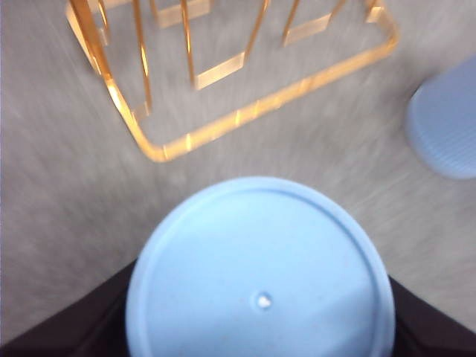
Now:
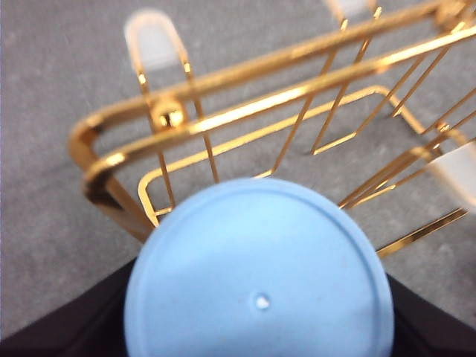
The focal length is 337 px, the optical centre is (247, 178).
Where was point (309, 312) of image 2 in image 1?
moved
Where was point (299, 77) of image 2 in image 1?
out of view
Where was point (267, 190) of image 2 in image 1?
moved
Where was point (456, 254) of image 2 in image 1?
[380, 86]
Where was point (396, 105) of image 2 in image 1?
out of view
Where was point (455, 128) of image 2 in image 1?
out of view
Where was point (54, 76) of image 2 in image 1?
out of view
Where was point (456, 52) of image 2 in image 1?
out of view
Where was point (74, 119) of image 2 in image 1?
out of view
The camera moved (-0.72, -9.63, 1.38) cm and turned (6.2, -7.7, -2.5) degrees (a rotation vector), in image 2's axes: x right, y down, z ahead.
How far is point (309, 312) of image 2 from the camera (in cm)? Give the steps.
Same point in image 1: it moved, so can't triangulate
Estimated depth ≈ 8.3 cm
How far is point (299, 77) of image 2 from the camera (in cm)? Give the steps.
Same point in image 1: out of view, so can't triangulate
Estimated depth ≈ 30.5 cm
